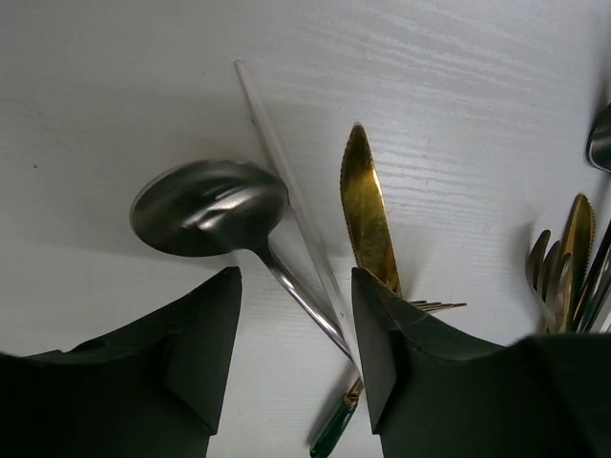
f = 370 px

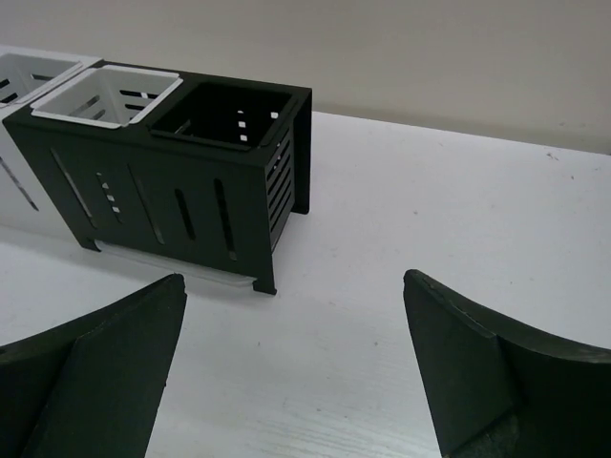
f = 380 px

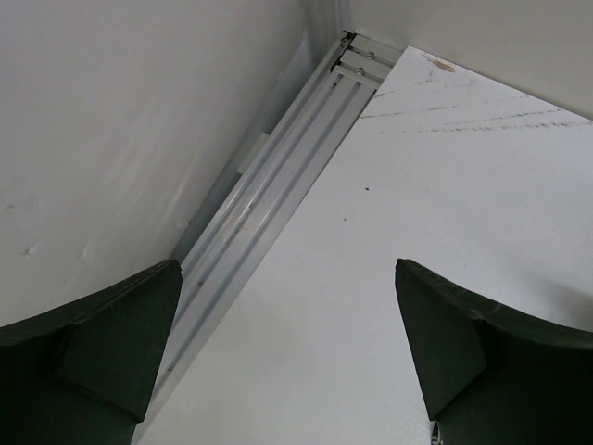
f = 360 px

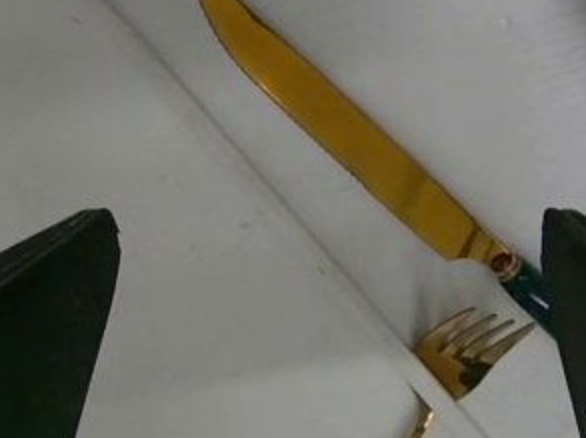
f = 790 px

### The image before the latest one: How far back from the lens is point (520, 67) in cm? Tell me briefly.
Somewhere near 42.6 cm.

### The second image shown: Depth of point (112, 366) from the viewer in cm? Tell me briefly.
Estimated at 9.3 cm.

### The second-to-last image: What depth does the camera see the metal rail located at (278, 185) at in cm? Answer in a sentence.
Its depth is about 49.2 cm.

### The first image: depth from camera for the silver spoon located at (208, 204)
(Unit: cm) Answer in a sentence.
Its depth is about 11.3 cm.

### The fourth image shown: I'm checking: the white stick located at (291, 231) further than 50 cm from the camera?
No.

